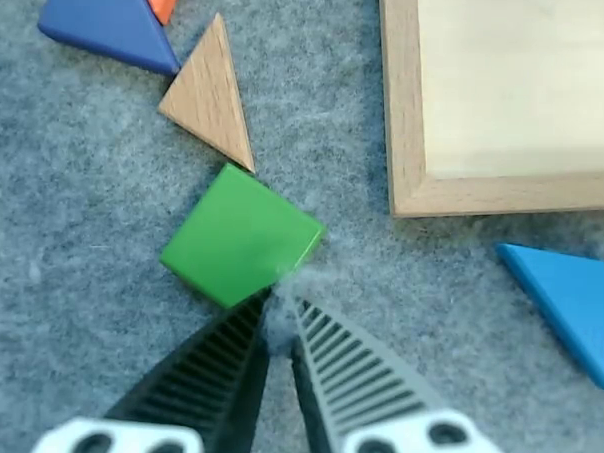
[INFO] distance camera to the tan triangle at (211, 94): 0.135 meters
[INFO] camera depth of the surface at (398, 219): 0.137 meters
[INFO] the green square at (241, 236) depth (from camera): 0.129 meters
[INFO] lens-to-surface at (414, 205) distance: 0.128 meters
